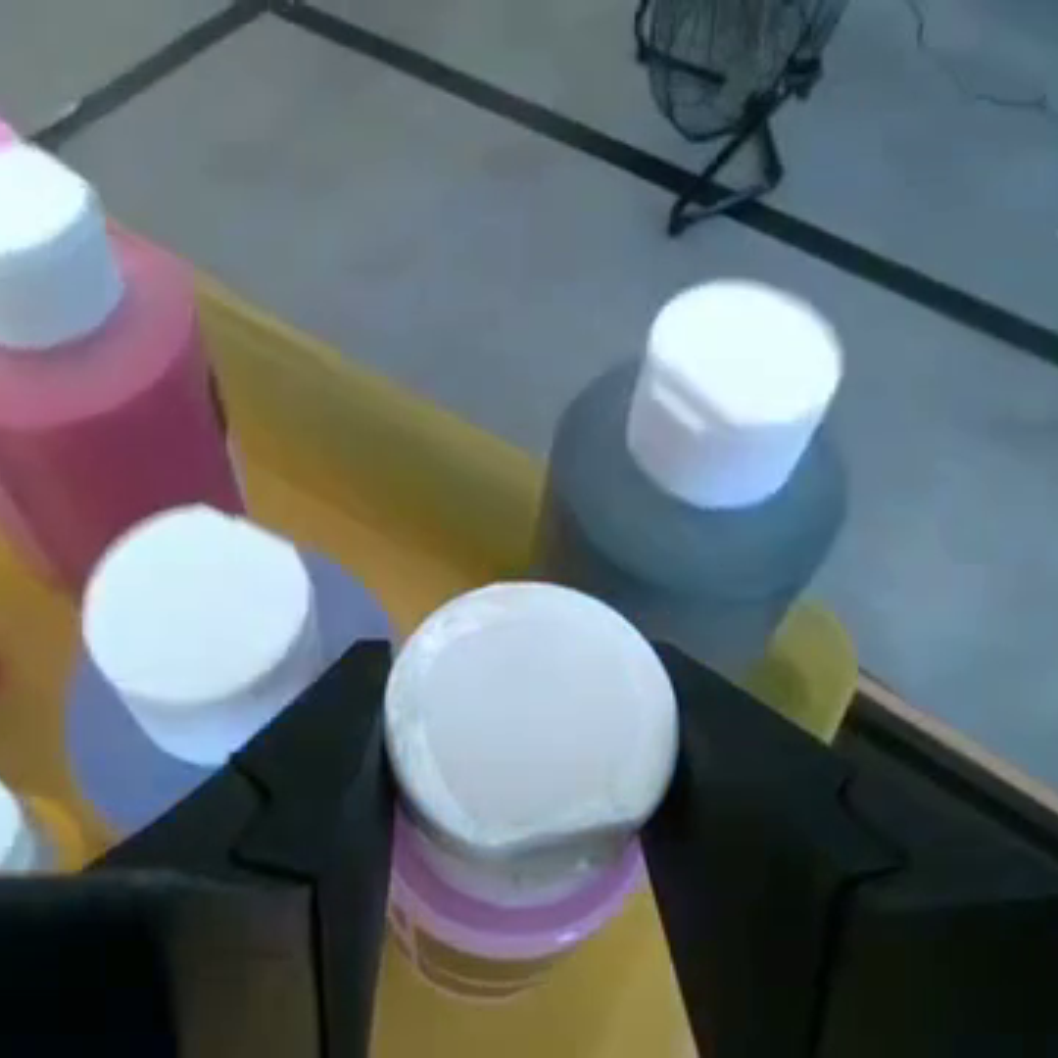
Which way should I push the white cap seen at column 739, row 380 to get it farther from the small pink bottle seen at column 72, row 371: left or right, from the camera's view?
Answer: right
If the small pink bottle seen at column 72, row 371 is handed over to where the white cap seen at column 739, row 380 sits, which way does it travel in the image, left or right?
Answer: right
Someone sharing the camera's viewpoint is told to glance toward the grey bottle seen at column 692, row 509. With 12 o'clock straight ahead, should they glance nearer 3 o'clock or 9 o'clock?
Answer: 3 o'clock
